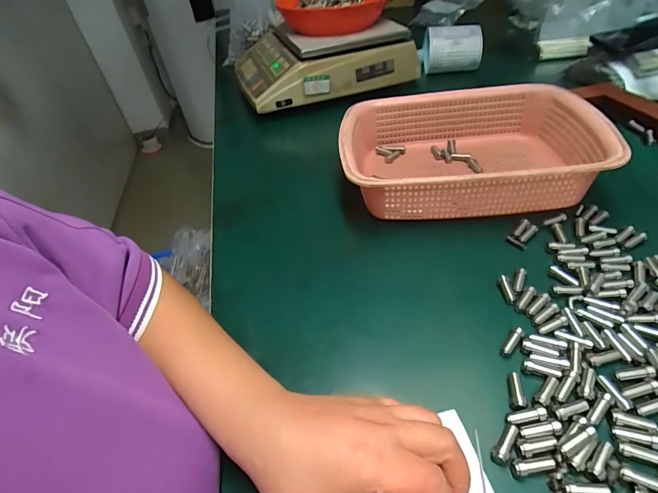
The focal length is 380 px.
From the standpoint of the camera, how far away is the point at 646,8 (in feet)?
2.50

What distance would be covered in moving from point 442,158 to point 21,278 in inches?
19.05

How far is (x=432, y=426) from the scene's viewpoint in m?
0.23

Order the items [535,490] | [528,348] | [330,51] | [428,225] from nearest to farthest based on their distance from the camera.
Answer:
[535,490] < [528,348] < [428,225] < [330,51]

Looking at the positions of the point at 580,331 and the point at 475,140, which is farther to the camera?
the point at 475,140

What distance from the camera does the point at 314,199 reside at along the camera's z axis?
513 millimetres

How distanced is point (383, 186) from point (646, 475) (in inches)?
11.57

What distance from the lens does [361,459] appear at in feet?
0.67

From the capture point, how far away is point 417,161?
55.1cm

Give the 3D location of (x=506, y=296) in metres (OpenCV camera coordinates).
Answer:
(0.164, 0.046, 0.343)

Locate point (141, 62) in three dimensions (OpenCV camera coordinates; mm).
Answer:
(-1047, -1029, 2110)

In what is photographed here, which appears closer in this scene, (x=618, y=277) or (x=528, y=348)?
(x=528, y=348)

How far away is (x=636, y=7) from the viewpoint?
0.74 metres

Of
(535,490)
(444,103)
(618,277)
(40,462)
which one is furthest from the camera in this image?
(444,103)

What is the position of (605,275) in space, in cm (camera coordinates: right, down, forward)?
(25.9, 2.7, 34.4)

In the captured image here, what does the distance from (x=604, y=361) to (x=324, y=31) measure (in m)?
0.68

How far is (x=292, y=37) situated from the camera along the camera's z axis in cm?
73.4

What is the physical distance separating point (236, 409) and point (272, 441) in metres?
0.03

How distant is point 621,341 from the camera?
0.972 ft

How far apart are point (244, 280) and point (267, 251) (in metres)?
0.05

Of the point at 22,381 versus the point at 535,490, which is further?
the point at 535,490

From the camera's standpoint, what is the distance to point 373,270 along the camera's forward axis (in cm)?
39.0

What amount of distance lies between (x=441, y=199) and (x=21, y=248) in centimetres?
35.0
